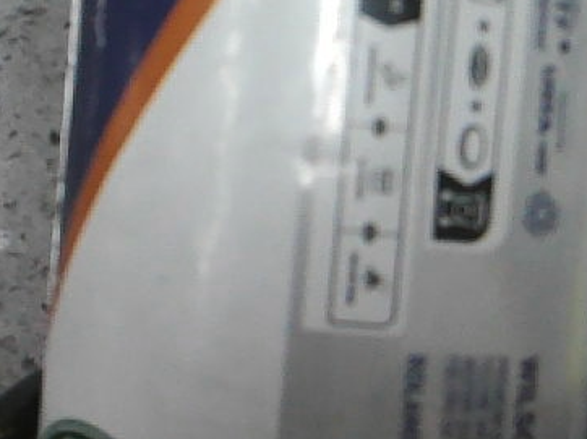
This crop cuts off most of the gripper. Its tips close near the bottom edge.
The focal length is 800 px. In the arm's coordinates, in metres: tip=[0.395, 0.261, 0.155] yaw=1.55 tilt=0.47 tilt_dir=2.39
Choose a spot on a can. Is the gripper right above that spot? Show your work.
Can: at (318, 358)
Spot straight below the gripper: (321, 420)
Offset right in the picture ≈ -0.013 m
Offset up in the picture ≈ 0.018 m
Picture right, in the arm's axes = (cos(yaw), sin(yaw)) = (cos(1.55), sin(1.55)) = (0.021, 1.000)
Picture up, in the arm's axes = (-sin(yaw), cos(yaw)) = (-1.000, 0.021)
Move = offset right · picture right + offset up · picture up = -0.013 · (0.021, 1.000) + 0.018 · (-1.000, 0.021) = (-0.018, -0.013) m
New position = tip + move = (0.395, 0.261) + (-0.018, -0.013) = (0.377, 0.248) m
Distance to move = √((-0.018)² + (-0.013)²) = 0.022 m
Lined up (within 0.02 m)? 0.022 ≥ 0.02, so no
